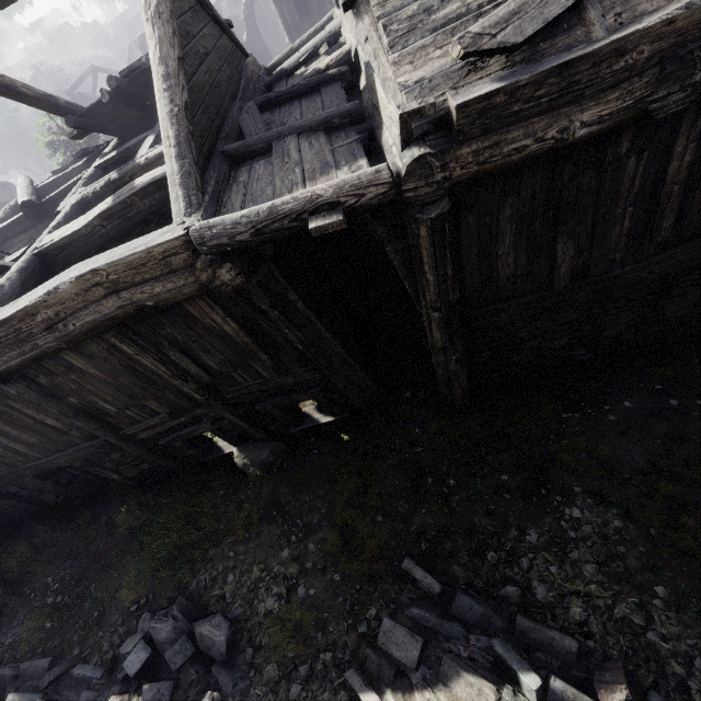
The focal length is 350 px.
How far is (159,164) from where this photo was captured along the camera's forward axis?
299 inches

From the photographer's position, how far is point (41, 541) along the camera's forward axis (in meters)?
9.36

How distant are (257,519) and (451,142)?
281 inches

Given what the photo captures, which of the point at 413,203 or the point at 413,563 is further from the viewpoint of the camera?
the point at 413,563

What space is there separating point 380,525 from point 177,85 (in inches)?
292

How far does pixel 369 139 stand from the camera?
531 centimetres

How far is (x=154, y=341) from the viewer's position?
544 centimetres

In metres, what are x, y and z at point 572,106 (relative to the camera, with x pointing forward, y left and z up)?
(3.51, -2.22, 2.44)

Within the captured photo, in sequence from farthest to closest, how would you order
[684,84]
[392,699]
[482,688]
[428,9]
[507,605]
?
[507,605], [392,699], [482,688], [428,9], [684,84]

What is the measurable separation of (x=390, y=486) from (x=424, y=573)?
5.04ft

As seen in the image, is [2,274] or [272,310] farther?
[2,274]

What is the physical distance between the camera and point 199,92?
18.4ft

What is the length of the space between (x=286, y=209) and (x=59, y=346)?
13.7ft

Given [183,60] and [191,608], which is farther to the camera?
[191,608]

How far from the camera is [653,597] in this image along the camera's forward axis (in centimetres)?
458

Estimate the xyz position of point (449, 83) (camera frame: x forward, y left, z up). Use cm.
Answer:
(364, -103, 277)

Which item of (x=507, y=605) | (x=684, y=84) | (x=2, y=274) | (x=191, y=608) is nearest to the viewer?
(x=684, y=84)

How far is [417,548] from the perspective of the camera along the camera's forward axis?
5.85 m

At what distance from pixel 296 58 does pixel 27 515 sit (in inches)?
563

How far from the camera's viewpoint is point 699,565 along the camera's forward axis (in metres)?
4.64

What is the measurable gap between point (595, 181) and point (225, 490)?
8.53m

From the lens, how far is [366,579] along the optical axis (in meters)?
5.77

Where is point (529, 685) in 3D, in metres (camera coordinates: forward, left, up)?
(3.99, -2.04, -3.81)
